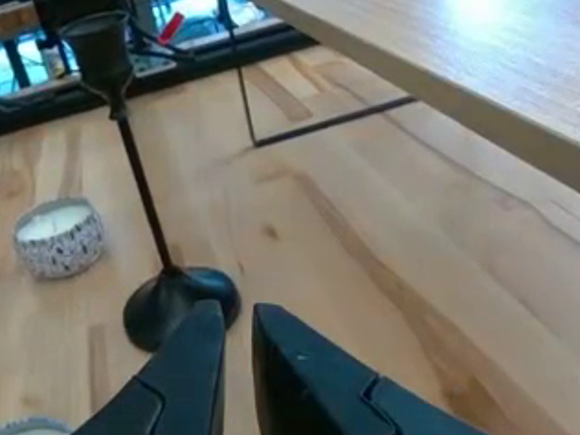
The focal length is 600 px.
**Question:** Can you estimate how far the surface at 261,345 is from the surface at 2,382 (cm)? Return JSON.
**Answer:** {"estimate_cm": 27.5}

**Question:** What's the camera's distance to the surface at 331,371 (cm)? Return JSON.
**Answer:** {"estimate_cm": 7.9}

**Question:** Give me the depth of the surface at 2,382. Answer in cm. Return JSON.
**Answer:** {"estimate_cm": 31.2}

**Question:** From the camera, how far is the surface at 529,331 (cm)? Return JSON.
**Answer:** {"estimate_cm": 30.3}

